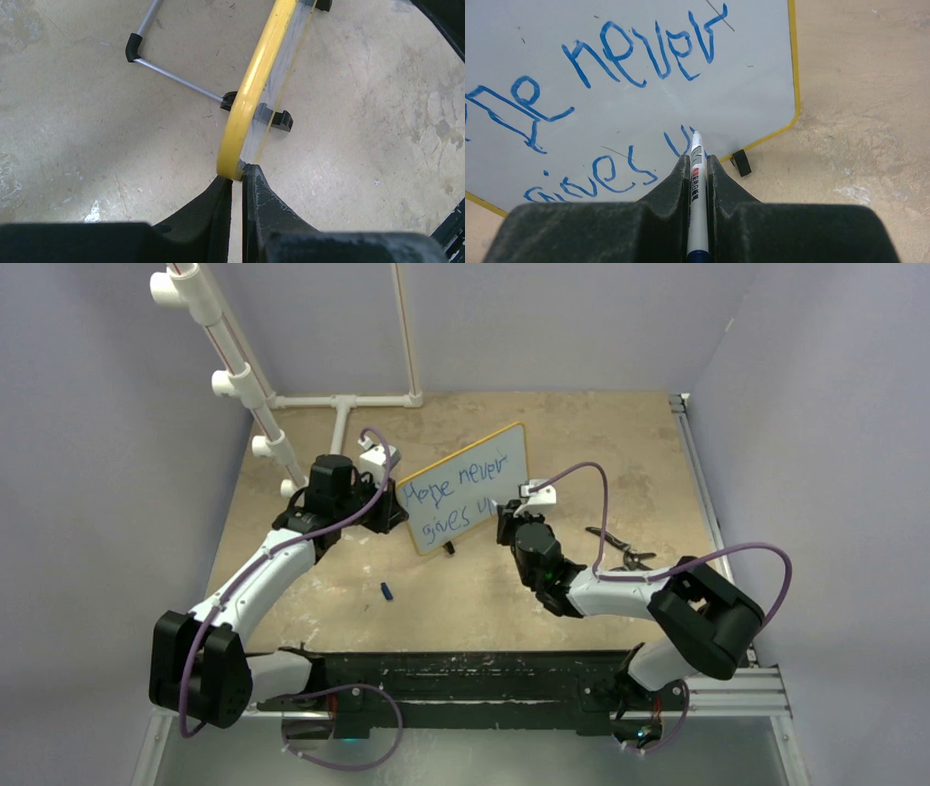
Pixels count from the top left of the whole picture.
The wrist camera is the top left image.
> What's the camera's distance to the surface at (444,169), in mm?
343 mm
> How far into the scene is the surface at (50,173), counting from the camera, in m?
0.260 m
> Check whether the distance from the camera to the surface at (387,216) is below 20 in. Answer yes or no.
yes
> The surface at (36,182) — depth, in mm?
258 mm
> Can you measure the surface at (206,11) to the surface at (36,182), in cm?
21.7 cm
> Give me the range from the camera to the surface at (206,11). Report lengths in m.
0.298 m
